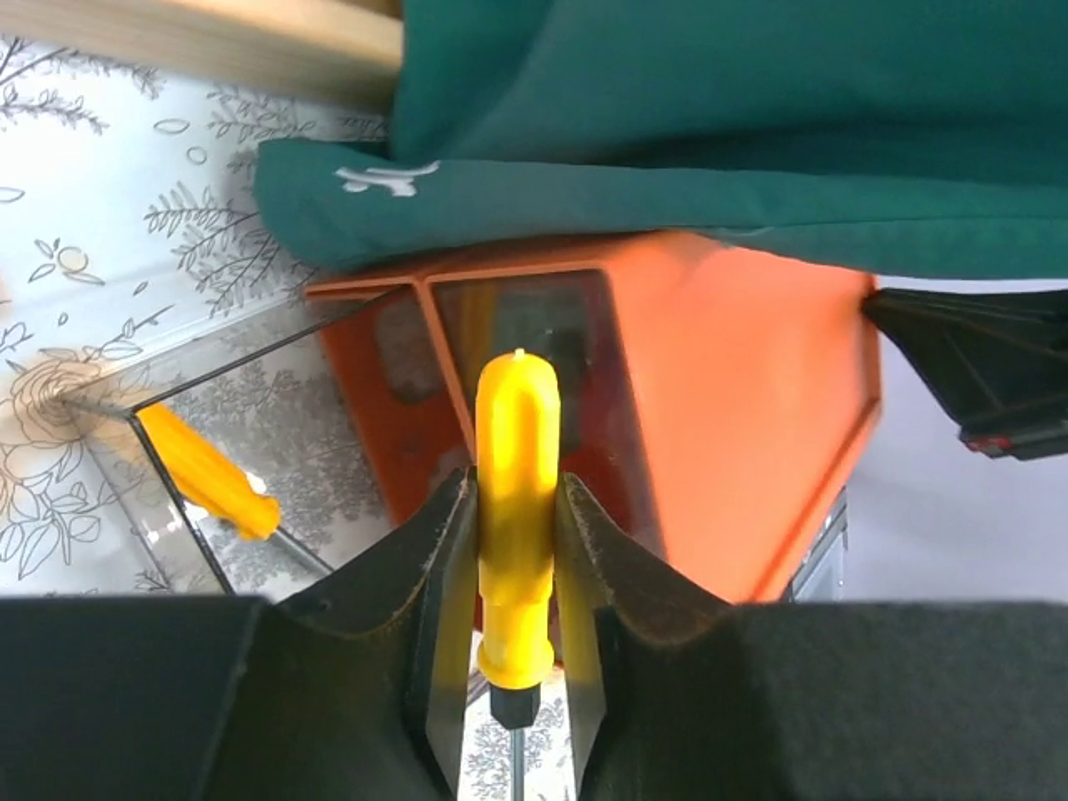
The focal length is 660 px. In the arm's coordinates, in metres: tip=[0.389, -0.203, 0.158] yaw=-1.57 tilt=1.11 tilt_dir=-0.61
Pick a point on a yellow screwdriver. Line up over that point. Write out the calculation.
Yellow screwdriver: pixel (518, 401)
Going straight down, the gripper lands at: (227, 440)
Error right in the picture: about -0.017 m (as if seen from straight overhead; perspective puts the point's pixel right of the landing spot)
Error up in the picture: about 0.020 m
Picture right, in the arm's axes = (cos(yaw), sin(yaw)) = (cos(-1.57), sin(-1.57)) = (0.001, -1.000)
Picture up, in the arm's axes = (-sin(yaw), cos(yaw)) = (1.000, 0.001)
Move = error right * picture right + error up * picture up = -0.017 * (0.001, -1.000) + 0.020 * (1.000, 0.001) = (0.020, 0.017) m
New position = tip + move = (0.389, -0.203) + (0.020, 0.017) = (0.409, -0.186) m
Distance to move = sqrt(0.020^2 + 0.017^2) = 0.026 m
Already lined up (within 0.02 m)? 0.026 >= 0.02, so no
